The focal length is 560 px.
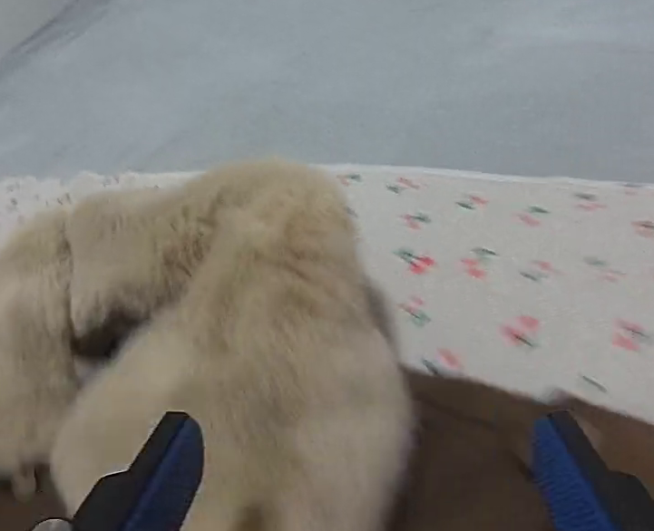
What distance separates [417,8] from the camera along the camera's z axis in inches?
16.05

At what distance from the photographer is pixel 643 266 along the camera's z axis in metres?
0.192

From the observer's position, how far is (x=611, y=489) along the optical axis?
75 millimetres

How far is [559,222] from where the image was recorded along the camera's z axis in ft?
0.723

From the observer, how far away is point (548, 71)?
0.298 metres

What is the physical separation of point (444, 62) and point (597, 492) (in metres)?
0.310

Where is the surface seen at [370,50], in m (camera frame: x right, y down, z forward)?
(0.029, -0.152, 0.375)

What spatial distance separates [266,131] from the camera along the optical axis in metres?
0.337

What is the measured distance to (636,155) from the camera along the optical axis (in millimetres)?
232

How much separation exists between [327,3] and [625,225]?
36.9cm

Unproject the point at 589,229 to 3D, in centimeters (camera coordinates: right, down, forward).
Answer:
(10.8, -1.5, 21.3)

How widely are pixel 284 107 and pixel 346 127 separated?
5.9 cm

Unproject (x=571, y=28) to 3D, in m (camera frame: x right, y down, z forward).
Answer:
(0.165, -0.164, 0.332)

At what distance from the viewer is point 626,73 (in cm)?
27.8

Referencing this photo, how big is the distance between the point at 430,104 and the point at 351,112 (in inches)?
1.88

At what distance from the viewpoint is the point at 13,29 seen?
1.544 metres

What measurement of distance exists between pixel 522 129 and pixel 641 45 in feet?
0.408
